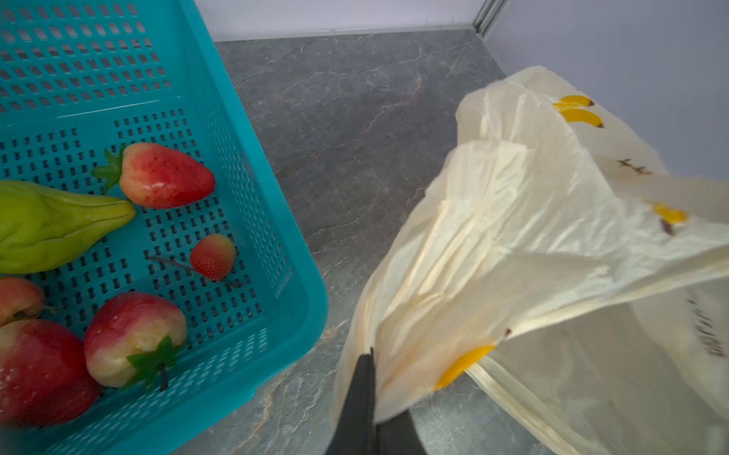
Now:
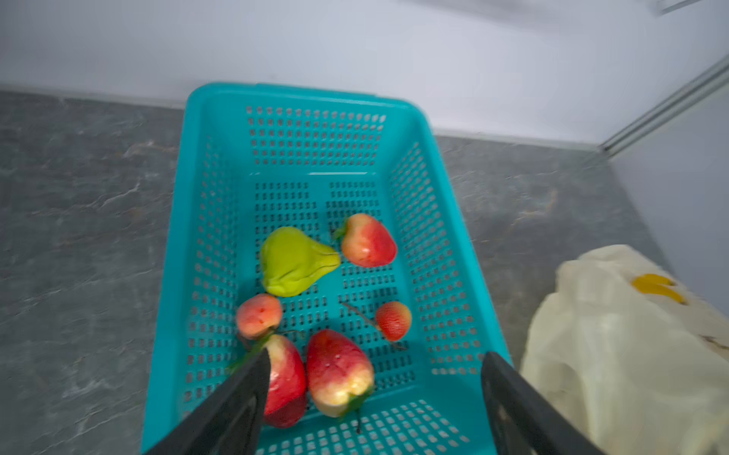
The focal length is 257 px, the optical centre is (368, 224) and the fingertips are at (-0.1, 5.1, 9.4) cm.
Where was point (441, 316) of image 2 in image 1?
[260, 233]
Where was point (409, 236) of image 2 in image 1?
[223, 158]
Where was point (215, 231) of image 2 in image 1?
out of view
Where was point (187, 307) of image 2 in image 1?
out of view
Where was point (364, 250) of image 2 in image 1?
[146, 186]
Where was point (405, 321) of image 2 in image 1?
[222, 252]
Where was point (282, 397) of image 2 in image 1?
[28, 391]
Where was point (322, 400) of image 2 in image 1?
[96, 373]
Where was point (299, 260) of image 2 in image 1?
[16, 219]
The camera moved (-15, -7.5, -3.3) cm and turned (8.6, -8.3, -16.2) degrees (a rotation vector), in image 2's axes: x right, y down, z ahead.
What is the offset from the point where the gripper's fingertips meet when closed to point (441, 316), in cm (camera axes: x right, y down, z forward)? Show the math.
In image 1: (260, 233)
Lens distortion: small
Without the rotation = (260, 233) rotated by (-8.6, 8.3, 16.2) degrees = (297, 246)
Parallax in x = 297 - 441 = -144 px
Pixels from centre = 297 - 368 = -71 px
Depth = (focal length * move right - pixels from centre * move ahead) / parallax = (257 * (-15) - (-71) * (-3.3)) / (-144) = (-3855 - 234.3) / (-144) = -4089.3 / (-144) = 28.4 cm
Right of the camera ~ 8.1 cm
Down from the camera ~ 9.6 cm
From the fingertips = (right, down, depth) - fingertips = (8.1, 9.6, 28.4) - (-0.1, 5.1, 9.4) = (8.2, 4.5, 19.0) cm
Would closing now pinch that exact spot? no
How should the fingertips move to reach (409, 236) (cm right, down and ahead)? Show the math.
In image 1: (223, 158)
Lens distortion: small
Without the rotation = (223, 158) rotated by (-8.6, 8.3, 16.2) degrees = (288, 171)
Parallax in x = 288 - 409 = -121 px
Pixels from centre = 288 - 368 = -80 px
Depth = (focal length * move right - pixels from centre * move ahead) / parallax = (257 * (-15) - (-80) * (-3.3)) / (-121) = (-3855 - 264) / (-121) = -4119 / (-121) = 34.0 cm
Right of the camera ~ 5.3 cm
Down from the camera ~ 1.5 cm
From the fingertips = (right, down, depth) - fingertips = (5.3, 1.5, 34.0) - (-0.1, 5.1, 9.4) = (5.4, -3.6, 24.6) cm
Would closing now pinch that exact spot? no
